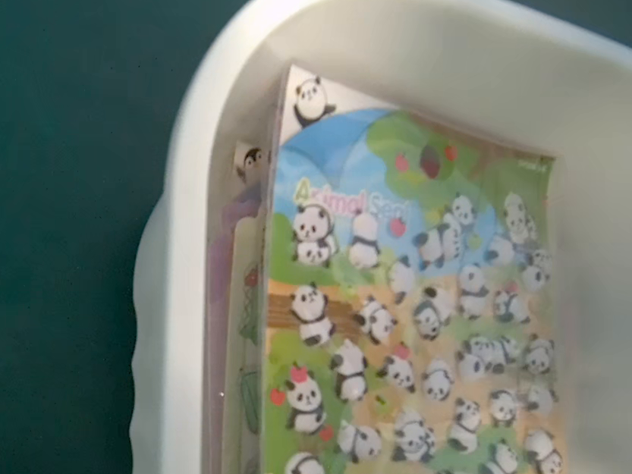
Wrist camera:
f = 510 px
The segment joining the surface at x=388, y=25 and the surface at x=274, y=161 has a length of 3.6 cm.
Of the surface at x=293, y=437 and the surface at x=542, y=117, the lower depth value goes to the surface at x=293, y=437.
In the comparison between the surface at x=210, y=92 and the surface at x=388, y=25, the closer to the camera is the surface at x=210, y=92.
The range from the camera to the surface at x=274, y=161 is 11.5 cm.
The depth of the surface at x=429, y=442 is 12.7 cm.
